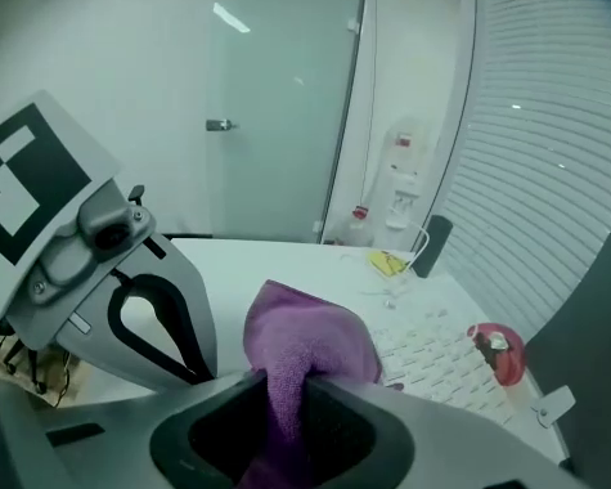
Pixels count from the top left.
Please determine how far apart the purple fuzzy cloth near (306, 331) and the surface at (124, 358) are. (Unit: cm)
approx 11.0 centimetres

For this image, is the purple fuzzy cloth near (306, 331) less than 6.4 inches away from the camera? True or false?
True.

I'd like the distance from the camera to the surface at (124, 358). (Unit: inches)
Maybe 2.7 inches.

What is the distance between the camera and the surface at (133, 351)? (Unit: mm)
About 75 millimetres from the camera.

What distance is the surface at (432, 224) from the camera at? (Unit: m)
0.331 metres.

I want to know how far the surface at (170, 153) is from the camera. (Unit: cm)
Roughly 115.8 centimetres.

